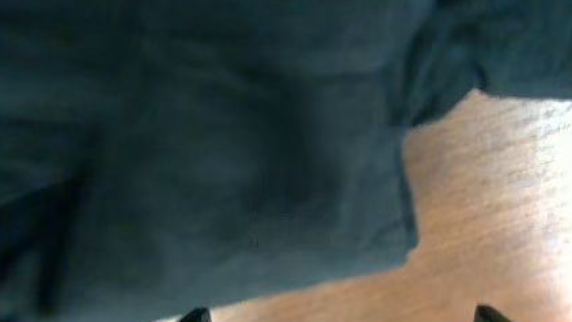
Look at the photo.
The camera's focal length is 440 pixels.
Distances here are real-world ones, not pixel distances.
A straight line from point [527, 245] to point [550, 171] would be 1.3 in long.
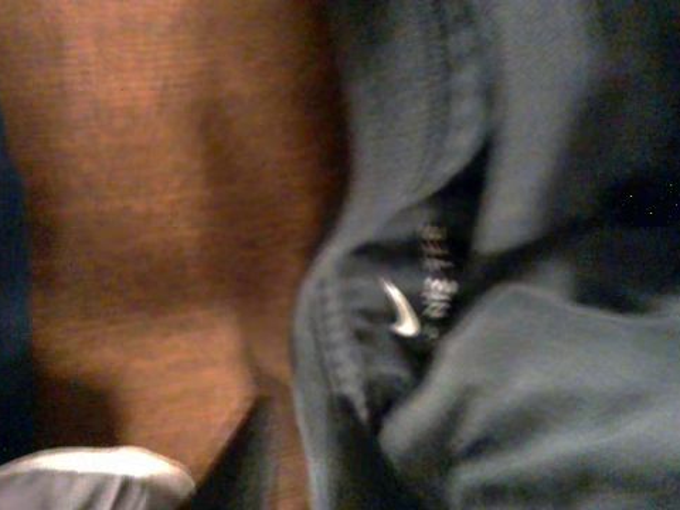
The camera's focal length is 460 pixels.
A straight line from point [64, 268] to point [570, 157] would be 4.5 in long.
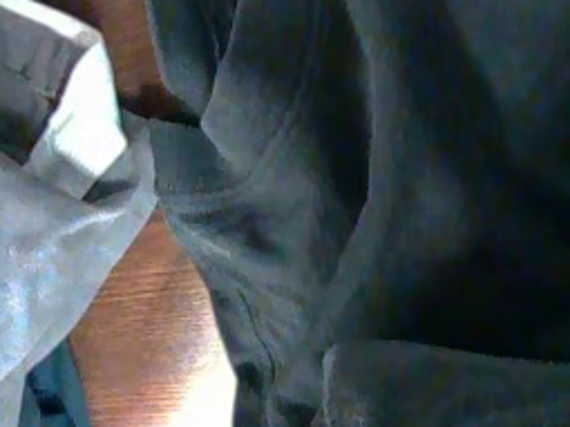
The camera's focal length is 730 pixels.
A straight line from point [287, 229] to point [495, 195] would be 2.3 in long.
